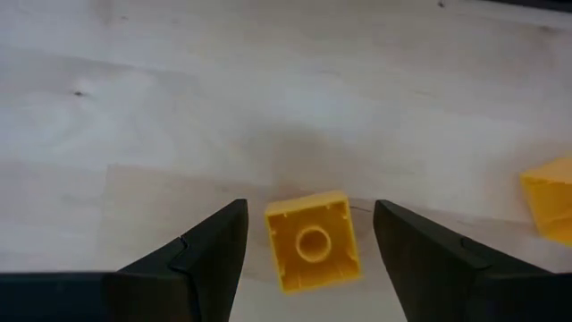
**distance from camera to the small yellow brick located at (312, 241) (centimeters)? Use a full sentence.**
Seen from the camera, the small yellow brick located at (312, 241) lies at a depth of 11.2cm.

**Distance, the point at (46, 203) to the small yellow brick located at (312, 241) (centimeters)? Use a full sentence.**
As the crow flies, the point at (46, 203) to the small yellow brick located at (312, 241) is 12.1cm.

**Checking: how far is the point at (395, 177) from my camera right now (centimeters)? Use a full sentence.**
The distance between the lens and the point at (395, 177) is 12.9cm.

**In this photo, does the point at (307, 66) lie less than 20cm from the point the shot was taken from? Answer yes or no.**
Yes

